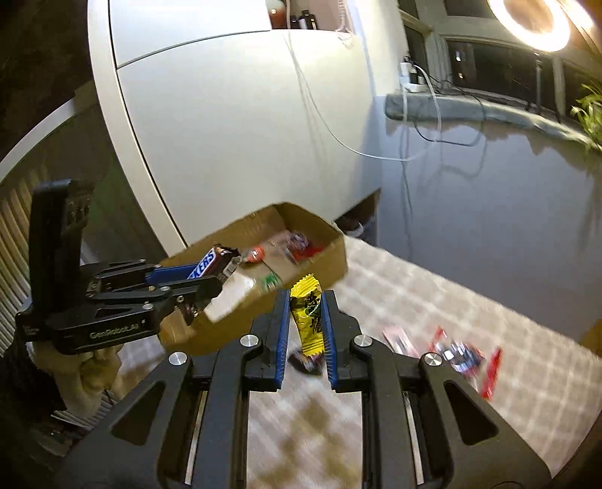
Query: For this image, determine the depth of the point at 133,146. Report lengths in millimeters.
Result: The point at 133,146 appears at a camera distance of 271 millimeters.
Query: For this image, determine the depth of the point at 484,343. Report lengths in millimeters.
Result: The point at 484,343 appears at a camera distance of 178 millimeters.
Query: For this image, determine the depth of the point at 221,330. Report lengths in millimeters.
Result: The point at 221,330 appears at a camera distance of 221 millimeters.
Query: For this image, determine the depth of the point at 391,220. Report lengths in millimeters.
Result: The point at 391,220 appears at a camera distance of 806 millimeters.
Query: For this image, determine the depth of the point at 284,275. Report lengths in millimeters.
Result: The point at 284,275 appears at a camera distance of 330 millimeters.
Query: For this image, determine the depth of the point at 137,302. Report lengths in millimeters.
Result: The point at 137,302 appears at a camera distance of 115 millimeters.
